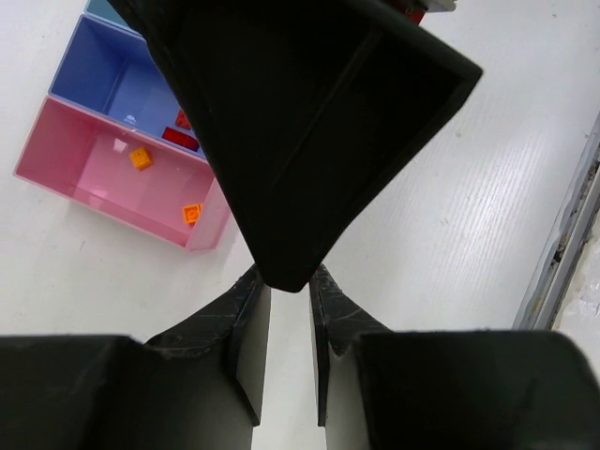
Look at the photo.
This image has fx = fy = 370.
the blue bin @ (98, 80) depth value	34.8 cm.
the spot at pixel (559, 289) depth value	34.6 cm.
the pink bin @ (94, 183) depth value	36.9 cm.
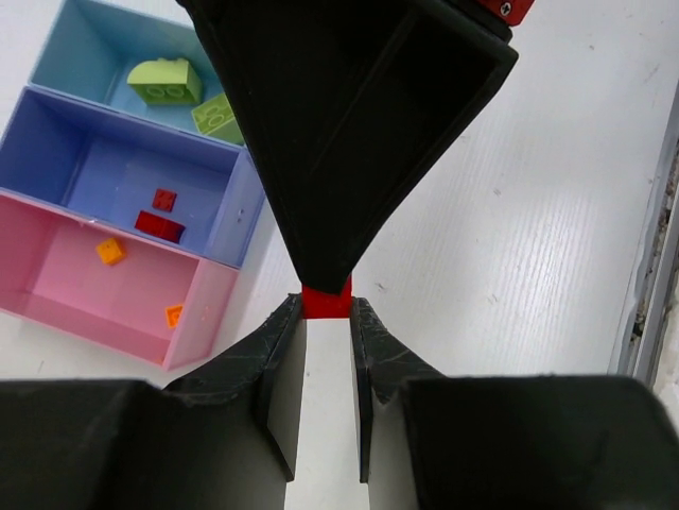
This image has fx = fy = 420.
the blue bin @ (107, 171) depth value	34.5 cm.
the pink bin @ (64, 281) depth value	33.5 cm.
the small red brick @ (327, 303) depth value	13.2 cm.
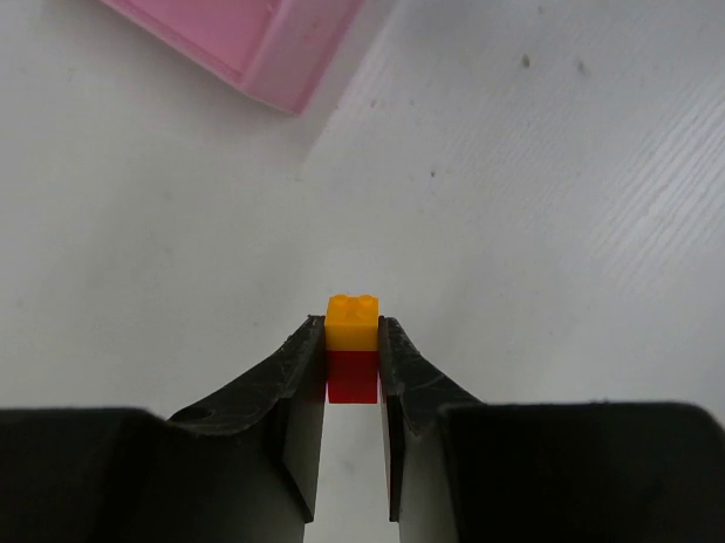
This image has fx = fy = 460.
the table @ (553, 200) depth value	23.7 cm.
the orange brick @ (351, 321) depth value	13.3 cm.
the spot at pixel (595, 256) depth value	23.9 cm.
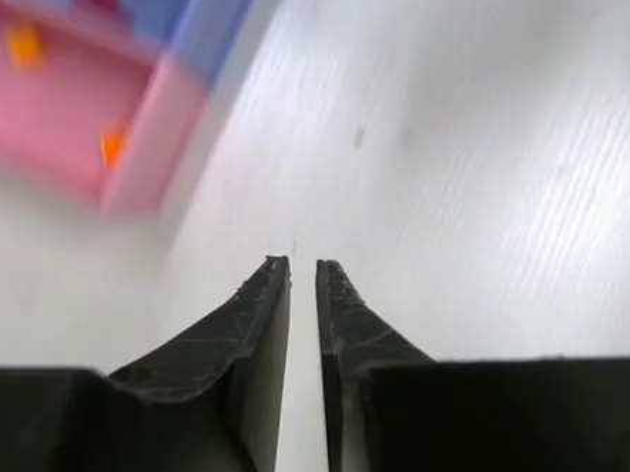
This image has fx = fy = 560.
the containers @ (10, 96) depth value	31.2 cm.
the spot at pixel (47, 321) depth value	31.9 cm.
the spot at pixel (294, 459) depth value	31.7 cm.
